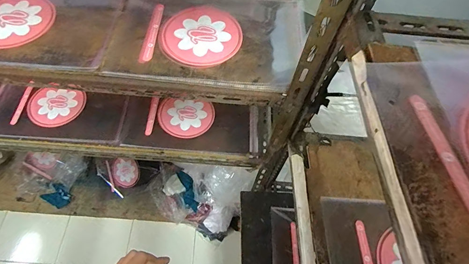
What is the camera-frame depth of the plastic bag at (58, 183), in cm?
139.8
